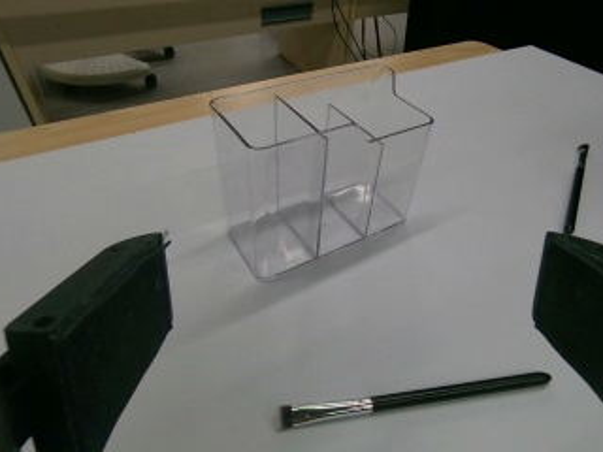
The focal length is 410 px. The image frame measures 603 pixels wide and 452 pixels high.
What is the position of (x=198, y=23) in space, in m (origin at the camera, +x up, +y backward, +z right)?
(0.672, -1.348, -0.340)

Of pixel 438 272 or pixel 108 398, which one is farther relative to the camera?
pixel 438 272

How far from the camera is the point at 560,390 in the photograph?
216 mm

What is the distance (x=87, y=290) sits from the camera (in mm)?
69

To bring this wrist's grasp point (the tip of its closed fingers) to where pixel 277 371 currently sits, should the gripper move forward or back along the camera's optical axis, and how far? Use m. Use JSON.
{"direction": "forward", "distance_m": 0.107}

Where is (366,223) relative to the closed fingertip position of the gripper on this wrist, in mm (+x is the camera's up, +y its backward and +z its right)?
(8, -171, 33)

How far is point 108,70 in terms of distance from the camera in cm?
164.8

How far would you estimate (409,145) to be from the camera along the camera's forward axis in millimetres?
255

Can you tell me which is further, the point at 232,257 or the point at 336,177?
the point at 232,257

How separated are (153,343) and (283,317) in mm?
162

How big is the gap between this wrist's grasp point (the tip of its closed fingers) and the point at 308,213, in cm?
13.3

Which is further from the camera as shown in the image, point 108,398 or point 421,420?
point 421,420

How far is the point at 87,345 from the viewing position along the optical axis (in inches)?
2.56

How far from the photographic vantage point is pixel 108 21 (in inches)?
47.73

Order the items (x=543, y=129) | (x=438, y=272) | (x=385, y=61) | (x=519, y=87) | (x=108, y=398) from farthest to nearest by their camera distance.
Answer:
1. (x=385, y=61)
2. (x=519, y=87)
3. (x=543, y=129)
4. (x=438, y=272)
5. (x=108, y=398)

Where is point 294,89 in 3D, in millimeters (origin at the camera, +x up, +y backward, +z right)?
(87, -260, -4)

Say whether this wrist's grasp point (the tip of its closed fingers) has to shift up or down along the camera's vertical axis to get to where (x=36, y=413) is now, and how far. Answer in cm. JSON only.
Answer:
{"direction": "down", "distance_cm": 2.2}

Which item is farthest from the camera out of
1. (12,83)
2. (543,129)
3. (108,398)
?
(12,83)

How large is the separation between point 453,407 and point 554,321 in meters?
0.143

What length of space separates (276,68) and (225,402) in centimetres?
197.0

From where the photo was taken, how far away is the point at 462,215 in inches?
12.62

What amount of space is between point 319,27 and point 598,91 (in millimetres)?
1452

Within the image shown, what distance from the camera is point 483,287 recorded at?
26.7 centimetres

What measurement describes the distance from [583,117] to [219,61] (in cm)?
186.7

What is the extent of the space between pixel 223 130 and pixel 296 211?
6.1 centimetres

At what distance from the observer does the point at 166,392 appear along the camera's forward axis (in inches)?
8.23

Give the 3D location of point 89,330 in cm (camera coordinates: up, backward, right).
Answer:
(-1.7, -6.5, -3.4)
